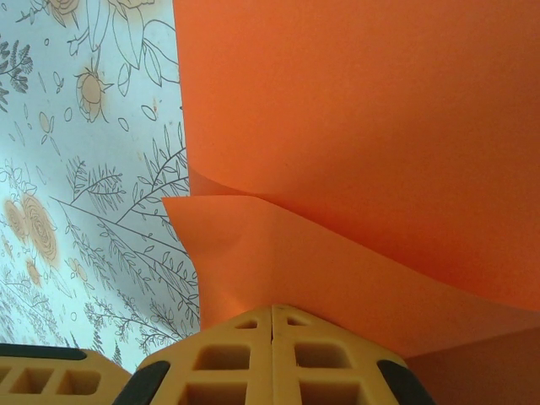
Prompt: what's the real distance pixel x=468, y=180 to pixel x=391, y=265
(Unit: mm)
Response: roughly 20 mm

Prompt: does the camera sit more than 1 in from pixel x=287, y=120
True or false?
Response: True.

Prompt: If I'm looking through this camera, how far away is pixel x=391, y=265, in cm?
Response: It's roughly 6.3 cm from the lens.

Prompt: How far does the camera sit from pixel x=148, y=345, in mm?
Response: 151 mm, roughly.

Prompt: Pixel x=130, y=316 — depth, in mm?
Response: Pixel x=130, y=316 sits about 154 mm away.

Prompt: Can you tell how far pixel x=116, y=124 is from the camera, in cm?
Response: Around 11.5 cm.

